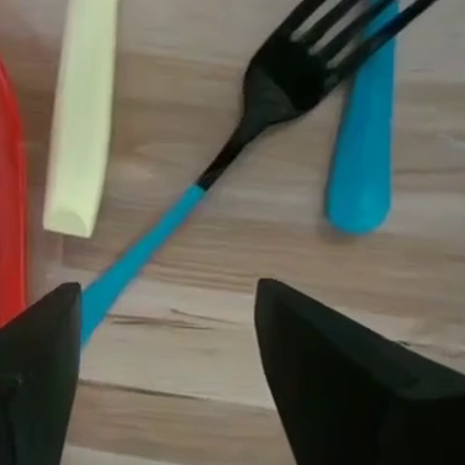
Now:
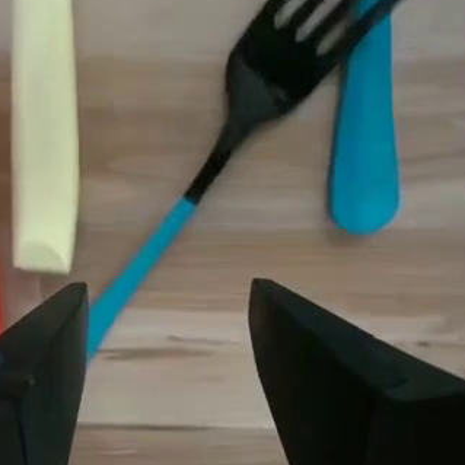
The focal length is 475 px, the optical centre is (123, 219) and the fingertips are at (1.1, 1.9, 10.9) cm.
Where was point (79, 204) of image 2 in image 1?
[105, 180]
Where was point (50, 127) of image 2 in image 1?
[87, 109]
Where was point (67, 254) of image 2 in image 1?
[90, 222]
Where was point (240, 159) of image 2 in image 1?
[249, 155]
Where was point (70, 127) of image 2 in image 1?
[105, 110]
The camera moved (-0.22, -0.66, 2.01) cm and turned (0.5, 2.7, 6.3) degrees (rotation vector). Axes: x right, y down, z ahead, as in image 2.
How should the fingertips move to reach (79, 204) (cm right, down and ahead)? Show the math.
Match in image 1: (105, 180)
Lens distortion: small
Without the rotation = (105, 180) rotated by (-0.5, -2.7, -6.3) degrees = (79, 187)
Parallax in y = 187 - 204 = -17 px
Pixels from centre = 187 - 219 = -32 px
Depth = (focal length × move down - pixels from centre × move ahead) / parallax = (475 × (-0.66) - (-32) × 2.01) / (-17) = (-313.5 - (-64.32)) / (-17) = -249.18 / (-17) = 14.7 cm
Right of the camera = (x - centre x) × depth / focal length = (79 - 123) × 14.7 / 475 = -1.4 cm
Down from the camera = (y - centre y) × depth / focal length = (204 - 219) × 14.7 / 475 = -0.5 cm
Offset = (right, down, depth) - fingertips = (-1.4, -0.5, 14.7) - (1.1, 1.9, 10.9) = (-2.5, -2.4, 3.8) cm
Between the fingers? no
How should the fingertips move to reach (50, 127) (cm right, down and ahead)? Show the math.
Match in image 1: (87, 109)
Lens distortion: small
Without the rotation = (87, 109) rotated by (-0.5, -2.7, -6.3) degrees = (53, 119)
Parallax in y = 119 - 127 = -8 px, too small to triangulate
Estimated depth ≈ 13.0 cm
Right of the camera = (x - centre x) × depth / focal length = (50 - 123) × 13.0 / 475 = -2.0 cm
Down from the camera = (y - centre y) × depth / focal length = (127 - 219) × 13.0 / 475 = -2.5 cm
Offset = (right, down, depth) - fingertips = (-2.0, -2.5, 13.0) - (1.1, 1.9, 10.9) = (-3.1, -4.4, 2.1) cm
Between the fingers? no
